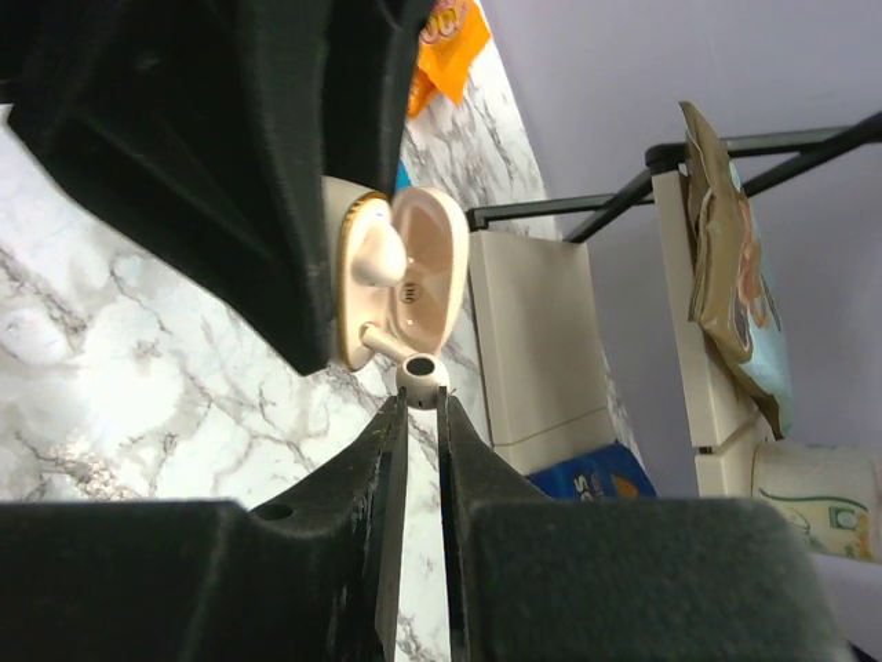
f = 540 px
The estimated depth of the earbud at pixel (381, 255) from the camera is thirteen centimetres.
